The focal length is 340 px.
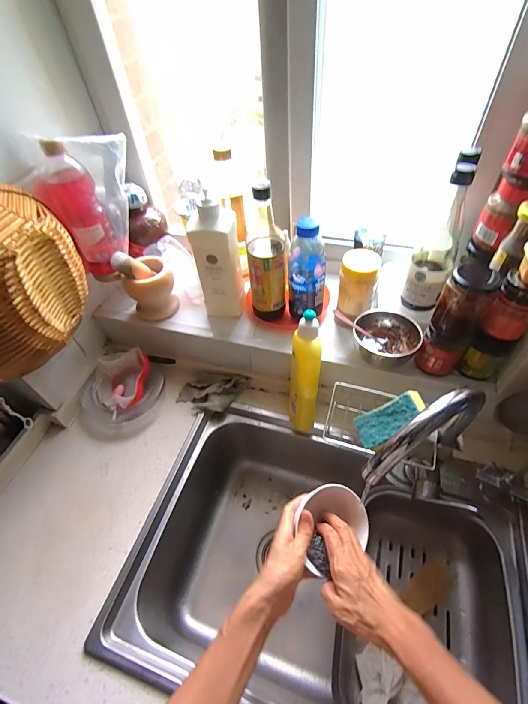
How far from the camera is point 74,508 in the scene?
635mm

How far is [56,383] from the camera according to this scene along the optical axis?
710mm

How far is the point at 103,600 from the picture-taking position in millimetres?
532

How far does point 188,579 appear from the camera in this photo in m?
0.702

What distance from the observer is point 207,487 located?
30.49 inches

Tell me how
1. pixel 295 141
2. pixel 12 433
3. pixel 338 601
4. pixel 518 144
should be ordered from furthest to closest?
pixel 12 433 > pixel 295 141 > pixel 518 144 > pixel 338 601

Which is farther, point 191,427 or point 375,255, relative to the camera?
point 191,427

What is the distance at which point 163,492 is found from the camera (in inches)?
24.79

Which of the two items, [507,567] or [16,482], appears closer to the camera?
[507,567]

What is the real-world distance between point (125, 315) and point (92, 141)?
0.343 m

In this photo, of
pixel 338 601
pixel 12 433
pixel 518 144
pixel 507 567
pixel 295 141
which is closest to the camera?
pixel 338 601

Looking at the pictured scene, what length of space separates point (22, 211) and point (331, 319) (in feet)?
1.867

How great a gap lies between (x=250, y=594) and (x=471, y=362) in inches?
19.48

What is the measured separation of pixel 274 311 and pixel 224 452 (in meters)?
0.343

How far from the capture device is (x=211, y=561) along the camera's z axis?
758 mm

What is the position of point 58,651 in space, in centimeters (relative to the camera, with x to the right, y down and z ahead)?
(-30.1, 43.7, 49.8)

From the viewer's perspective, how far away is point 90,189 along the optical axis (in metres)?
0.613

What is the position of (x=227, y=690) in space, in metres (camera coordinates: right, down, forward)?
(-0.037, 0.343, 0.346)

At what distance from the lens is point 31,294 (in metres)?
0.531

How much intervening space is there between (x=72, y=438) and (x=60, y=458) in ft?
0.145

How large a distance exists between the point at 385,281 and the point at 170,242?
0.458 metres

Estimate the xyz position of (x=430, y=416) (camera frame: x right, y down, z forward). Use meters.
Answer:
(0.174, 0.068, 0.357)

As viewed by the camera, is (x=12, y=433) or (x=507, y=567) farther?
(x=12, y=433)
